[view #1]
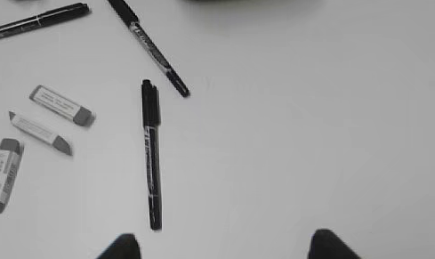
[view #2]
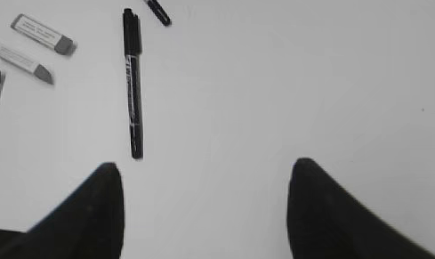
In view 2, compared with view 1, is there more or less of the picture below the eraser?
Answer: More.
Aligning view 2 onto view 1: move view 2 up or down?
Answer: Down.
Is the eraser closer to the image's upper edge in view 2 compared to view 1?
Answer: Yes.
